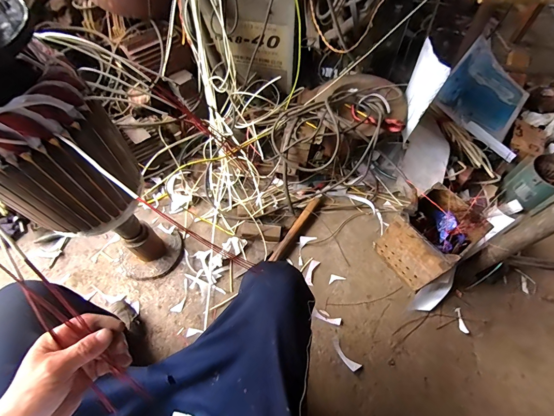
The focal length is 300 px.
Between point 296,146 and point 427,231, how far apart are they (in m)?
0.494

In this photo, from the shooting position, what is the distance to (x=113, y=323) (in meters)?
0.351

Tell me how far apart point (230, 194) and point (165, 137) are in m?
0.323

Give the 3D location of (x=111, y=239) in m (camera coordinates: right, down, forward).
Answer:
(-0.587, 0.112, 1.048)

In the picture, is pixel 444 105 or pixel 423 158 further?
pixel 444 105

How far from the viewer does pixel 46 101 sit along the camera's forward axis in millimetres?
420

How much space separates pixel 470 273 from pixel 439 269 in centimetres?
17.4

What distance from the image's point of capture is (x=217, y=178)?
1134mm

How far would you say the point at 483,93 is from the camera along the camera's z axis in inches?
45.42

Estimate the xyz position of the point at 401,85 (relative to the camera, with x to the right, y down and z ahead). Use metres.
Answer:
(0.444, -0.436, 1.051)

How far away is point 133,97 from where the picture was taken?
110.9cm

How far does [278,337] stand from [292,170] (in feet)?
2.220

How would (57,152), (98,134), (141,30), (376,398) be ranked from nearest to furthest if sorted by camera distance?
(57,152) < (98,134) < (376,398) < (141,30)

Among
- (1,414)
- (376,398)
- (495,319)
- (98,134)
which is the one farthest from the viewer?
(495,319)

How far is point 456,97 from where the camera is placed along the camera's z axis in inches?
45.48

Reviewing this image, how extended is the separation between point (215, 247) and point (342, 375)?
643mm

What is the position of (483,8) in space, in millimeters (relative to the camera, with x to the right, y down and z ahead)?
(707, -683, 1014)

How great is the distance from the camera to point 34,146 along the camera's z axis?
0.430 meters

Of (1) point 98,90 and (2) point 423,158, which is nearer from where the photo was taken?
(2) point 423,158

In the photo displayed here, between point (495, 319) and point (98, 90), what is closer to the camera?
point (495, 319)

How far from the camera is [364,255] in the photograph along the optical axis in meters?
1.002

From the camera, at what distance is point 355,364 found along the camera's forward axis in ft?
2.714

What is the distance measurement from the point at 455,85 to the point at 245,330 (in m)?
1.193
